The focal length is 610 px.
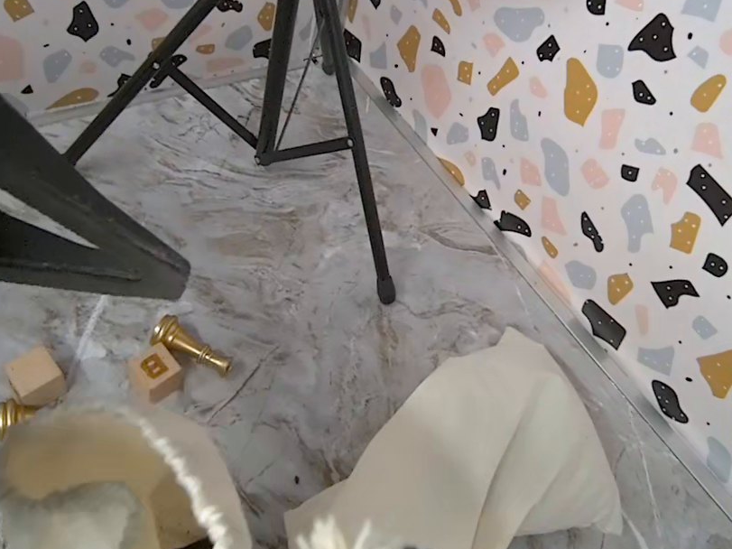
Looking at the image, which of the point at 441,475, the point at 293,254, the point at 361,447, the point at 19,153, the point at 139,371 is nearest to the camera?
the point at 19,153

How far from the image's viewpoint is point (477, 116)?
2.314 feet

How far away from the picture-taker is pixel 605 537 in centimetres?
53.3

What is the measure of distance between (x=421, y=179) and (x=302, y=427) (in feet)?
1.11

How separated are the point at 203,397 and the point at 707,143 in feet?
1.57

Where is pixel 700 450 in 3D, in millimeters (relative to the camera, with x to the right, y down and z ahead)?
(347, 168, 615)

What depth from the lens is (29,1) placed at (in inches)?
24.44

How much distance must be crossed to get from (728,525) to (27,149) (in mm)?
643

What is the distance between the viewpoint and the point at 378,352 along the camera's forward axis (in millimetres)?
586

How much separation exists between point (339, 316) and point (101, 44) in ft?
1.34

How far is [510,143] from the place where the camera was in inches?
26.69

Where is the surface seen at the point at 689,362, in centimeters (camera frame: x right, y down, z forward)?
(32.6, 8.1, 59.4)

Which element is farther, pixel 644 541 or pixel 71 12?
pixel 71 12

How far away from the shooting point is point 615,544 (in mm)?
532

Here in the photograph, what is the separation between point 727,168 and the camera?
0.50m

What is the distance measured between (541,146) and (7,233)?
0.56 metres

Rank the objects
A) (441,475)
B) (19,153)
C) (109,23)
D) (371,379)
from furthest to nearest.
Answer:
(109,23) > (371,379) > (441,475) > (19,153)

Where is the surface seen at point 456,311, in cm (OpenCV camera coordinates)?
(9.7, 3.4, 63.7)

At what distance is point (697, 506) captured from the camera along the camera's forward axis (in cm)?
57.3

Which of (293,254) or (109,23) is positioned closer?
(293,254)

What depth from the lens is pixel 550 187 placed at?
0.66 metres

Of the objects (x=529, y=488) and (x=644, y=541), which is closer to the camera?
(x=529, y=488)

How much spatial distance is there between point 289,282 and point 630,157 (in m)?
0.35
